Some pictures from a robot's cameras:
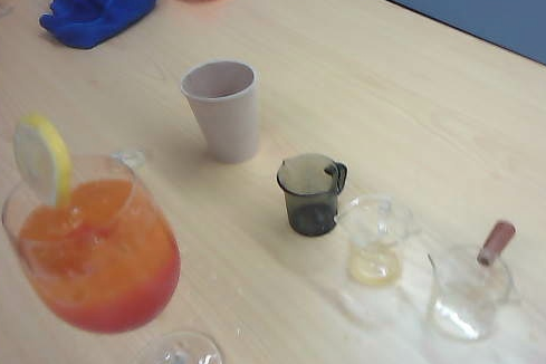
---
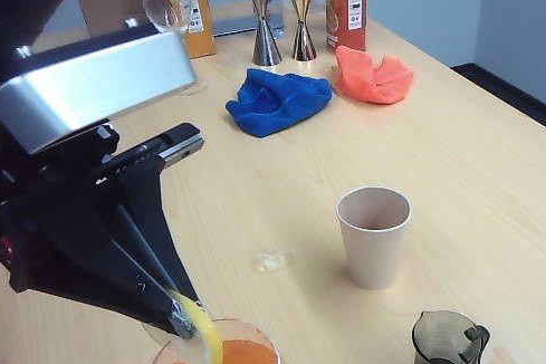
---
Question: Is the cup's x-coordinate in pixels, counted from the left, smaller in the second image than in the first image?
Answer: no

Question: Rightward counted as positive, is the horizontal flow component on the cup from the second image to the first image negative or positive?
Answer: negative

